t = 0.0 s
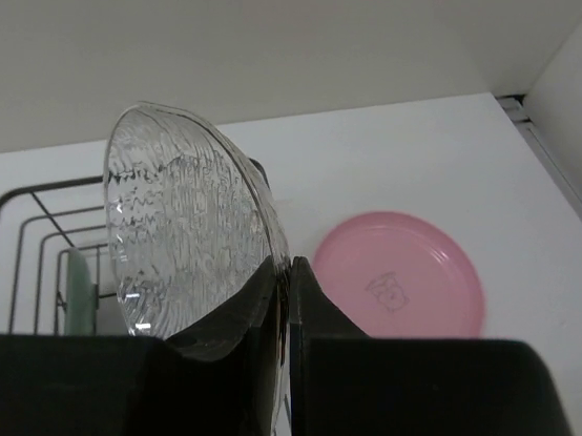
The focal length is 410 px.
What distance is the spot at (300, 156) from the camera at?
~0.576 metres.
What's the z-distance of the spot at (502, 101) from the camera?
~0.688 metres.
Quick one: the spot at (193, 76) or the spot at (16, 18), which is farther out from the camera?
The spot at (193, 76).
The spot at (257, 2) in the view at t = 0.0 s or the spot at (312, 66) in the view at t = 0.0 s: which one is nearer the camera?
The spot at (257, 2) in the view at t = 0.0 s.
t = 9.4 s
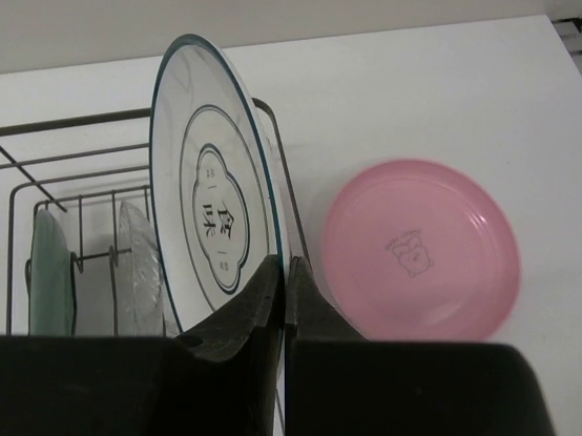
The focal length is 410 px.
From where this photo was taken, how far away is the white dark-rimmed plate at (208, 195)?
~0.205 metres.
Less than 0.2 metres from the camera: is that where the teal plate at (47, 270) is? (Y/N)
N.
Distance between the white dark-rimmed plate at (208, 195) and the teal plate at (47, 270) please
~0.136 metres.
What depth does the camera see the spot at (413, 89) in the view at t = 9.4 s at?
~0.496 metres.
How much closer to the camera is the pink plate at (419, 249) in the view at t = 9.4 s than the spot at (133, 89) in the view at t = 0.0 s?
0.090 metres.
